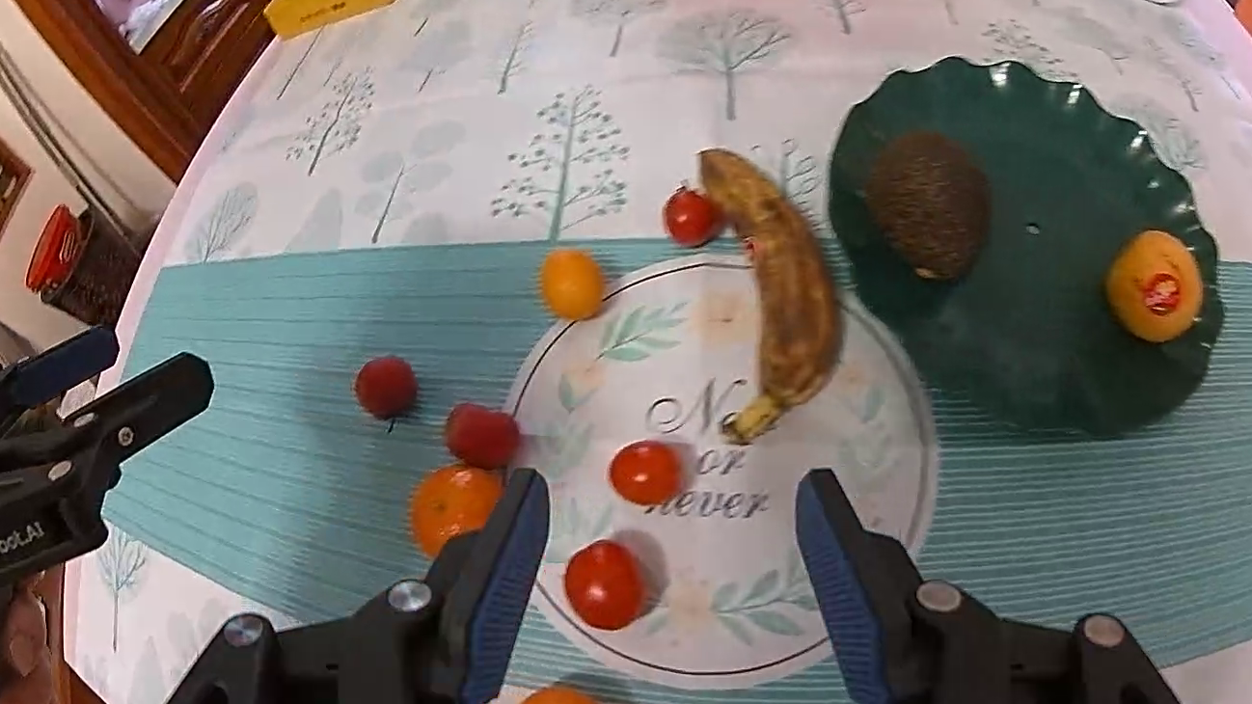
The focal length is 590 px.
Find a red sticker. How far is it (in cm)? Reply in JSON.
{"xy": [1159, 293], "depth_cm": 20.3}
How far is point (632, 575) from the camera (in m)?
0.217
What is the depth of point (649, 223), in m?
0.317
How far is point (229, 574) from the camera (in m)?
0.255
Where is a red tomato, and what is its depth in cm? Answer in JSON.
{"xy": [602, 581], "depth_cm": 21.3}
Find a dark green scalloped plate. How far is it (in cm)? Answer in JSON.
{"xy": [1025, 337], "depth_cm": 24.9}
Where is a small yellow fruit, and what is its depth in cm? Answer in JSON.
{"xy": [570, 276], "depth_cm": 27.7}
